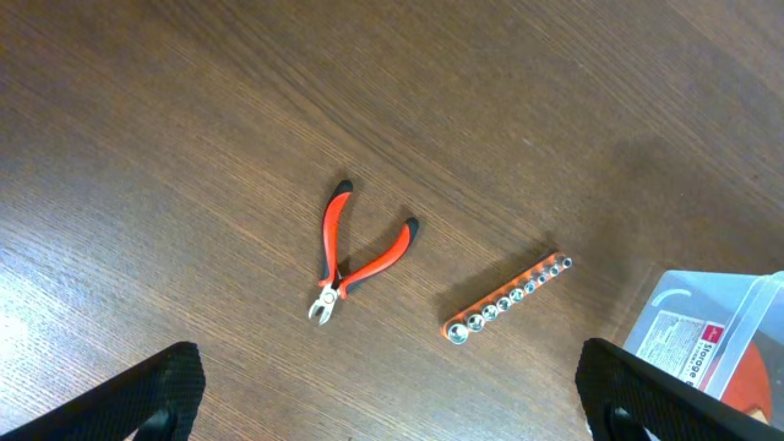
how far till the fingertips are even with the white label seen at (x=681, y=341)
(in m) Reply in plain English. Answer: The remaining forward travel before the fingers are even with the white label seen at (x=681, y=341) is 0.157 m.
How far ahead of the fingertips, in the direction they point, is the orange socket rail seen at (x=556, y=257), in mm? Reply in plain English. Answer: Only counting the approach direction, the orange socket rail seen at (x=556, y=257) is forward of the fingertip plane by 216 mm.
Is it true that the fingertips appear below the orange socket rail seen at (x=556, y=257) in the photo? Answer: Yes.
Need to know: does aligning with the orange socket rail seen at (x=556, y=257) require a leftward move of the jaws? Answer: No
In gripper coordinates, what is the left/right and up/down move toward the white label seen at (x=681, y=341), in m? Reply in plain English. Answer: The in-plane displacement from the gripper axis to the white label seen at (x=681, y=341) amounts to 0.218 m to the right and 0.140 m down.
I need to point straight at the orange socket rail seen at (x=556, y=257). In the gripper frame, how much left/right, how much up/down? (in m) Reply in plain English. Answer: To center the orange socket rail seen at (x=556, y=257) on the tool axis, the gripper moves 0.137 m to the right and 0.102 m down.
